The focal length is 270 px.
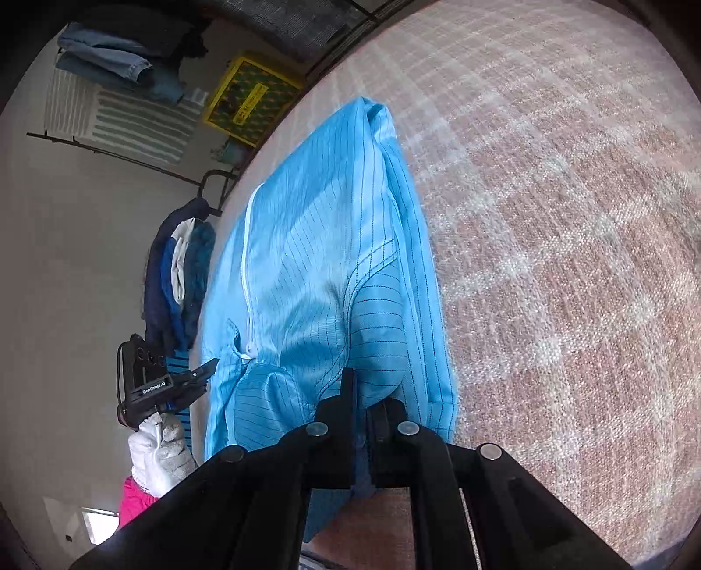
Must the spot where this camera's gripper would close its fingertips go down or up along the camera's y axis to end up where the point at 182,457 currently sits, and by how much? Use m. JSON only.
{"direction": "down", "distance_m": 0.195}

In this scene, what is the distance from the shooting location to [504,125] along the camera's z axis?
0.385ft

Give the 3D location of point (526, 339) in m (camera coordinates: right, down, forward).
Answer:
(0.074, 0.015, 0.097)

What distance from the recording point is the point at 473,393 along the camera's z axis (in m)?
0.11

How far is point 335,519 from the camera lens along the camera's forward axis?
144 millimetres

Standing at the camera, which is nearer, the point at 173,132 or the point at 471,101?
the point at 471,101

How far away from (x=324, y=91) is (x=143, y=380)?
0.51 meters

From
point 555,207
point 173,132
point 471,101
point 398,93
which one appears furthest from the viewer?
point 173,132

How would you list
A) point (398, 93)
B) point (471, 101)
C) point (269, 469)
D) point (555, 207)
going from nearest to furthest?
point (269, 469) < point (555, 207) < point (471, 101) < point (398, 93)

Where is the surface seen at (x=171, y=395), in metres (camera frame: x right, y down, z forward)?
(-0.255, 0.128, 0.302)

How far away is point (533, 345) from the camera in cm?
9.4

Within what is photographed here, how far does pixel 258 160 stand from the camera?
47.6 cm

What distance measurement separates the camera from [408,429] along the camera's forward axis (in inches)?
3.08

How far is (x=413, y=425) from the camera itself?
0.263 feet

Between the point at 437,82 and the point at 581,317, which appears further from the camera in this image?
the point at 437,82

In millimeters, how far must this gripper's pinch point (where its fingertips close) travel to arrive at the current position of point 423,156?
148

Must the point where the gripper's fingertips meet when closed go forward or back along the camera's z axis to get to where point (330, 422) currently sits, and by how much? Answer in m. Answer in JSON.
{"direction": "back", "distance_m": 0.045}

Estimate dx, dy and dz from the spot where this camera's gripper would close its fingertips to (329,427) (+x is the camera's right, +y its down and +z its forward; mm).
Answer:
(-9, 4, -47)

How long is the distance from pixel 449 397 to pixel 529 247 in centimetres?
7.8

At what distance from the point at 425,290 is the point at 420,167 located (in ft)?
0.30

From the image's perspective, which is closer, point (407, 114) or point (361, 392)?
point (361, 392)

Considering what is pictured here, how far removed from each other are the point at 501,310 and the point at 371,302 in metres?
0.06

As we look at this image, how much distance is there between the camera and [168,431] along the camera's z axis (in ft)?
0.97

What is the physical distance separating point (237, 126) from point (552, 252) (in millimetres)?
1122

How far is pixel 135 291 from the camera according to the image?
79.76 inches

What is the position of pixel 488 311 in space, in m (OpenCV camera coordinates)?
(0.062, 0.003, 0.112)

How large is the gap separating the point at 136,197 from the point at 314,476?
6.910 ft
